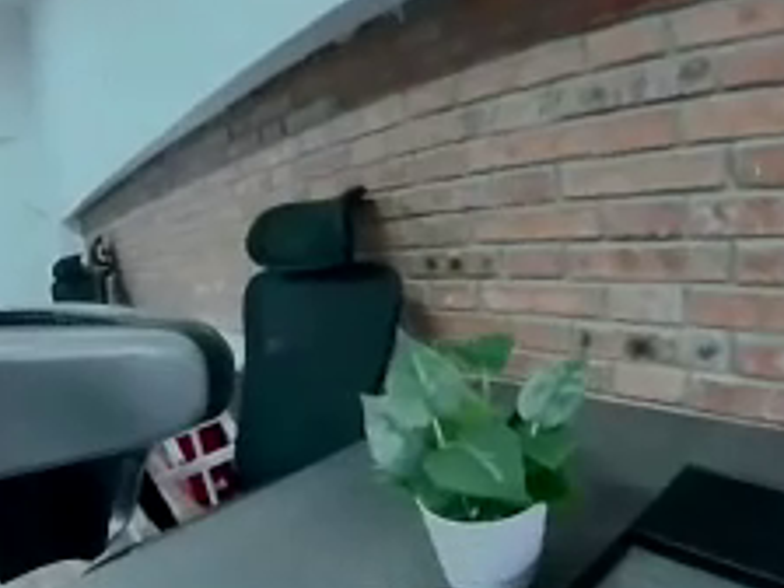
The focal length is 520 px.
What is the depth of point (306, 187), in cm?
118.2
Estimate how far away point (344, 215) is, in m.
0.948
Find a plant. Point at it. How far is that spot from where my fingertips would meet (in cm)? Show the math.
Where the fingertips would meet: at (387, 587), depth ~ 10.7 cm
Plant: at (474, 460), depth ~ 31.2 cm
Ahead = object depth - fingertip depth = 31.2 - 10.7 = 20.5 cm
Right of the fingertips ~ 4.0 cm
Down from the fingertips ~ 1.9 cm
Straight-line distance = sqrt(ahead**2 + right**2 + down**2) = sqrt(20.5**2 + 4.0**2 + 1.9**2) = 21.0 cm
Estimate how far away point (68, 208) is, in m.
2.781
